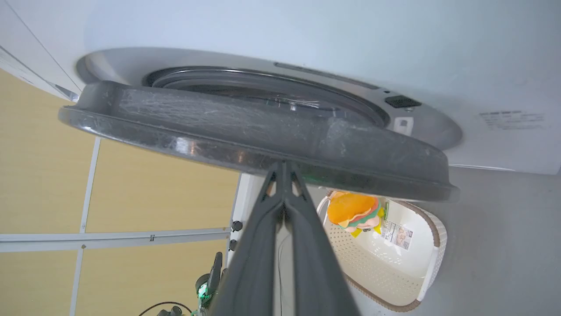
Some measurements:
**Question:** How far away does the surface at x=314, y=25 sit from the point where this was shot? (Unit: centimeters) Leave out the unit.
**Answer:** 8.3

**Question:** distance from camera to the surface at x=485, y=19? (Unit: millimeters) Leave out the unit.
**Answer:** 65

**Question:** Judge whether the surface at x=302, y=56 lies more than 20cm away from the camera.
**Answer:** No

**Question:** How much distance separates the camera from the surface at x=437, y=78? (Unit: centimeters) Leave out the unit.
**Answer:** 10.4

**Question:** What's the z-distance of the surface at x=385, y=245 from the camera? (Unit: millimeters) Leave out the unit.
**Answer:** 637

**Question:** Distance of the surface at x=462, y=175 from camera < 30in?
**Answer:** Yes

